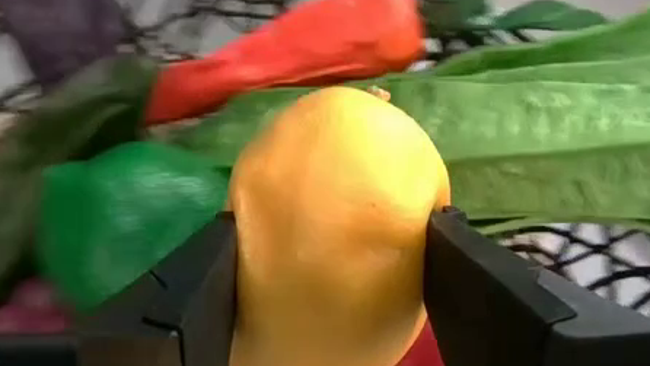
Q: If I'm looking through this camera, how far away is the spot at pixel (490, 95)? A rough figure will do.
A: 15 cm
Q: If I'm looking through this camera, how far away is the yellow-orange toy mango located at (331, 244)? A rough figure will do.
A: 9 cm
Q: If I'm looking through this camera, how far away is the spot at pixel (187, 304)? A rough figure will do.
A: 6 cm
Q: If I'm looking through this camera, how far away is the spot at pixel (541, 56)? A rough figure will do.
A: 15 cm
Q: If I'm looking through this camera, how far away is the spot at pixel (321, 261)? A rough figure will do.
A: 9 cm
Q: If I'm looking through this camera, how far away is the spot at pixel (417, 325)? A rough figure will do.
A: 11 cm
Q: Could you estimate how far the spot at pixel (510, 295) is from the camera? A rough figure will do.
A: 7 cm
